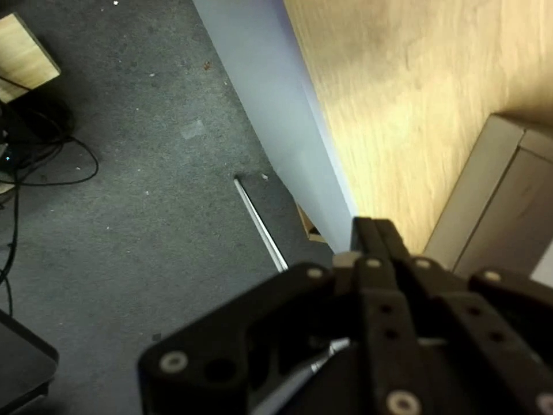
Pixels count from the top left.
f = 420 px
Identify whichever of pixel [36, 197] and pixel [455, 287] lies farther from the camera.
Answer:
Pixel [36, 197].
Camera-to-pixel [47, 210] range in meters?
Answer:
1.33 m.
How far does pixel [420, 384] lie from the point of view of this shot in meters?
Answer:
0.07 m.
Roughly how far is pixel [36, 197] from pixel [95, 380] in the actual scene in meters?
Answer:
0.84 m.
